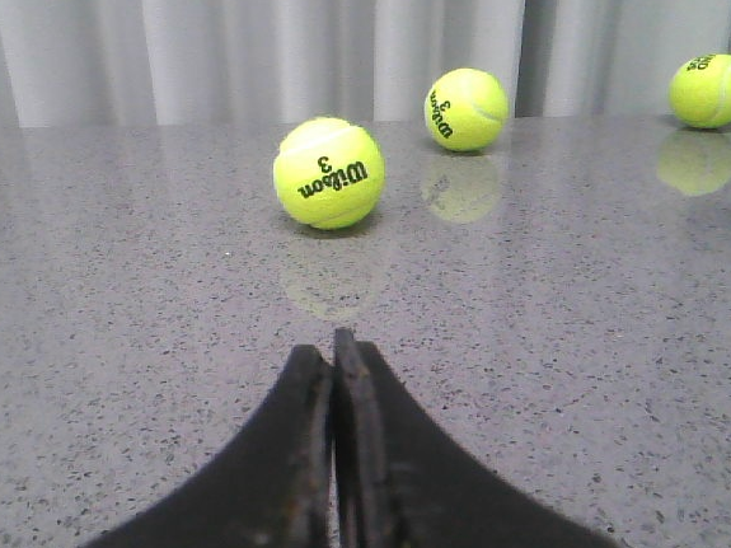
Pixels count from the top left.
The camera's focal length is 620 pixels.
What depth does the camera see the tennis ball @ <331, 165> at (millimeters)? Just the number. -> 338
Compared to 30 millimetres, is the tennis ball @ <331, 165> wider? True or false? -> true
